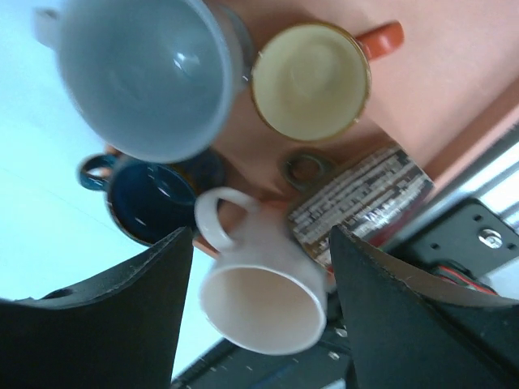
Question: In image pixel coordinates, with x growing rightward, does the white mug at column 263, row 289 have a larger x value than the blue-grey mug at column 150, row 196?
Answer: Yes.

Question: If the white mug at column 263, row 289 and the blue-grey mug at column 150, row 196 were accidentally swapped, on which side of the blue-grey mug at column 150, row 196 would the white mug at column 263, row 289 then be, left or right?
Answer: Left.

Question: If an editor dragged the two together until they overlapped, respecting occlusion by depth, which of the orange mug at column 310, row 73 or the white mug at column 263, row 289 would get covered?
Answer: The white mug.

